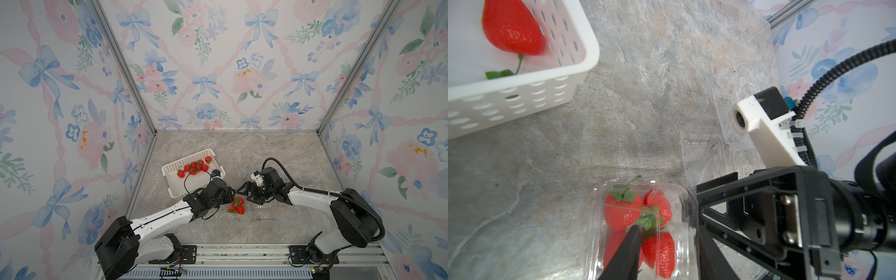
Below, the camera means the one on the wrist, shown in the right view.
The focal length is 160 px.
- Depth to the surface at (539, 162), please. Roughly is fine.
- 6 inches.
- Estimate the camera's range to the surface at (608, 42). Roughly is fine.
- 8 inches.
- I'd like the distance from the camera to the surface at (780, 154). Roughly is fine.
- 6 inches.
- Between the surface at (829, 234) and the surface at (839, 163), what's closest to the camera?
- The surface at (829, 234).
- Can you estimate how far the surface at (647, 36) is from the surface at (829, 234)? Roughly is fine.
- 12 inches.
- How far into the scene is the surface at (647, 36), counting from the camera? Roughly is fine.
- 10 inches.
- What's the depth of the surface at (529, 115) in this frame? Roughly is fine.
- 6 inches.
